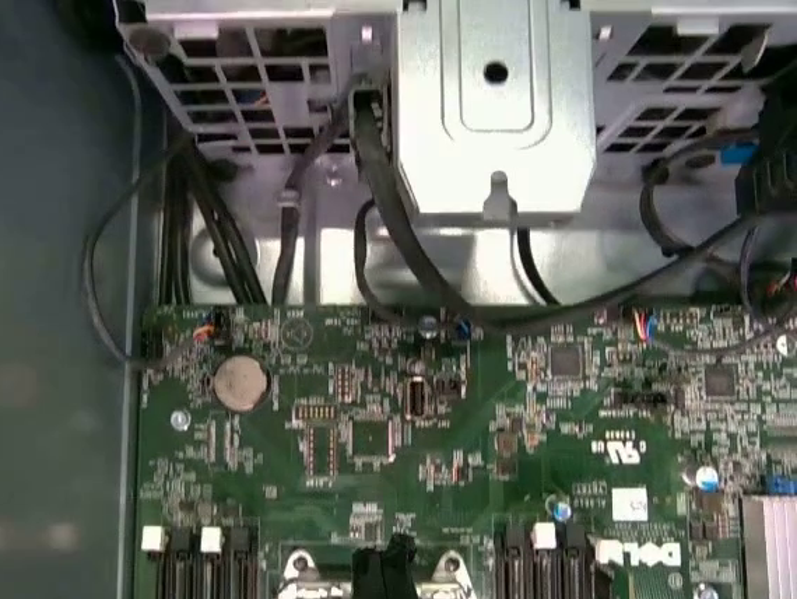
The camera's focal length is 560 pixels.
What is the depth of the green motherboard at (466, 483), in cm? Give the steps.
True size ≈ 23.9 cm
Edge pixels: (137, 478), (786, 489)
Size in pixels = √((786 − 137)² + (489 − 478)²) = 649 px
Depth = focal length × true size ÷ size in pixels = 560 × 23.9 ÷ 649 = 20.6 cm
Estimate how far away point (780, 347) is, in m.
0.209
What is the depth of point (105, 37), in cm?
17.9
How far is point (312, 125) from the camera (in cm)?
20.3
